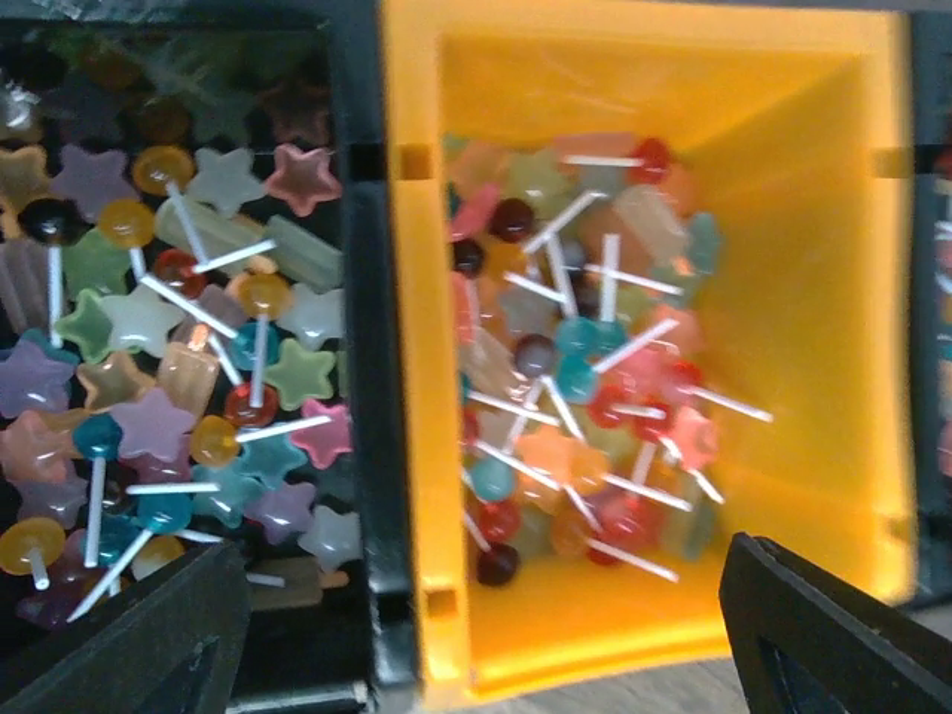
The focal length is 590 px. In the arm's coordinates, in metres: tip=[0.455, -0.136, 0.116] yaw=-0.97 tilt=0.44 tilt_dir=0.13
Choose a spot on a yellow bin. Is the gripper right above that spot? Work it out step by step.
Yellow bin: at (784, 104)
Going straight down, the gripper lands at: (459, 527)
Gap right in the picture ≈ 0.092 m
Gap up in the picture ≈ 0.101 m
Picture right, in the arm's axes = (cos(yaw), sin(yaw)) = (cos(-0.97), sin(-0.97)) = (0.565, -0.825)
Picture up, in the arm's axes = (-sin(yaw), cos(yaw)) = (0.825, 0.565)
Move = gap right · picture right + gap up · picture up = 0.092 · (0.565, -0.825) + 0.101 · (0.825, 0.565) = (0.135, -0.019) m
New position = tip + move = (0.455, -0.136) + (0.135, -0.019) = (0.590, -0.155) m
Distance to move = √(0.135² + (-0.019)²) = 0.136 m
Lined up (within 0.02 m)? 0.136 ≥ 0.02, so no
